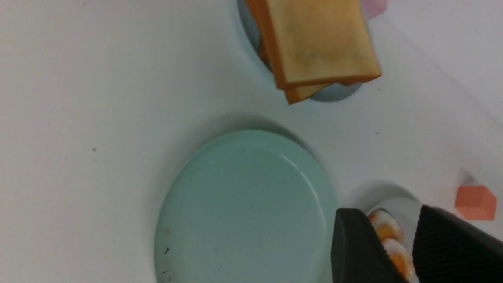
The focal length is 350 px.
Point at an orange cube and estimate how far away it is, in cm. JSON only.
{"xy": [476, 199], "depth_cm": 48.7}
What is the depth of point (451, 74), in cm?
54.5
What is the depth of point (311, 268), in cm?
34.5
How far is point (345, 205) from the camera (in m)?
0.395
